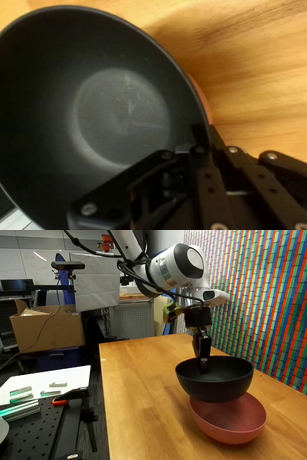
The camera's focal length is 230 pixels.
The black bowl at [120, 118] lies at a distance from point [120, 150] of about 1.3 inches.
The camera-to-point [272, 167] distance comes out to 4.4 inches.
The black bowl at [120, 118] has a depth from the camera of 8.3 inches.
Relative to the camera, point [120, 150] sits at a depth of 8.7 inches.
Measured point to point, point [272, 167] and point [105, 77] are 5.7 inches apart.
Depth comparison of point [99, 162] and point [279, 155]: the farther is point [99, 162].
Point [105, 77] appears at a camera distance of 7.9 inches.
